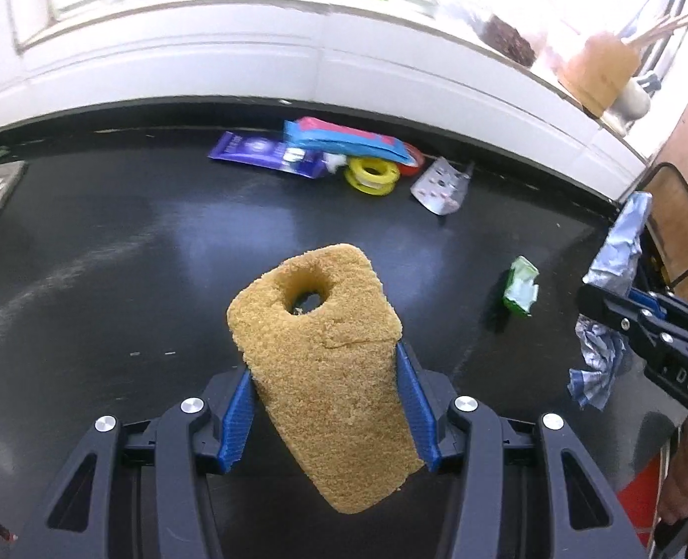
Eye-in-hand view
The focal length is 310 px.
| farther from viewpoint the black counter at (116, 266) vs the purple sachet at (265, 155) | The purple sachet. |
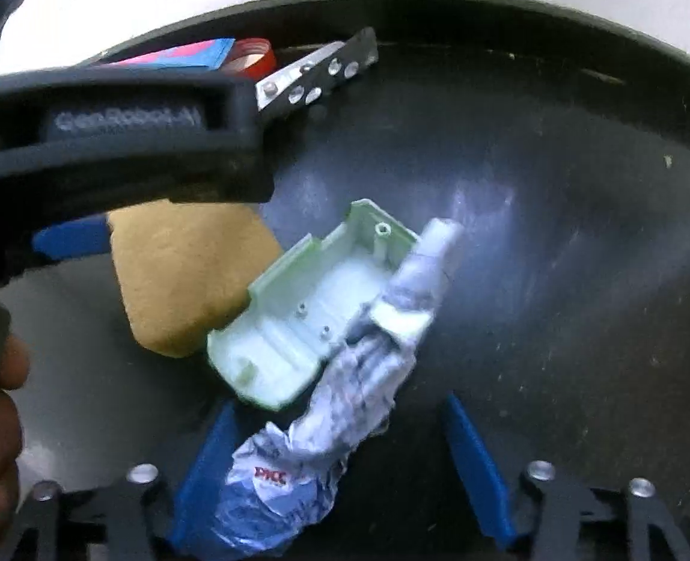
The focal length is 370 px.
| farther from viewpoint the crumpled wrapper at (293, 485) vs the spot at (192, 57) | The spot at (192, 57). |
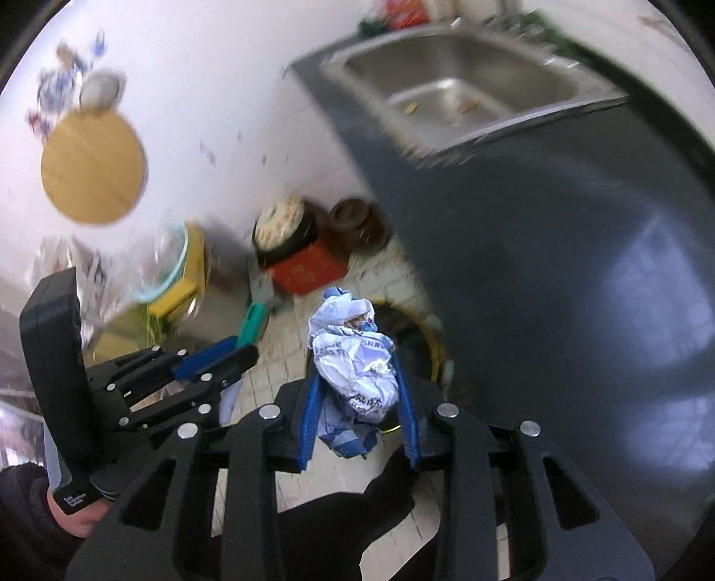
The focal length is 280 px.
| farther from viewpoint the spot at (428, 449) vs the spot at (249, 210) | The spot at (249, 210). |
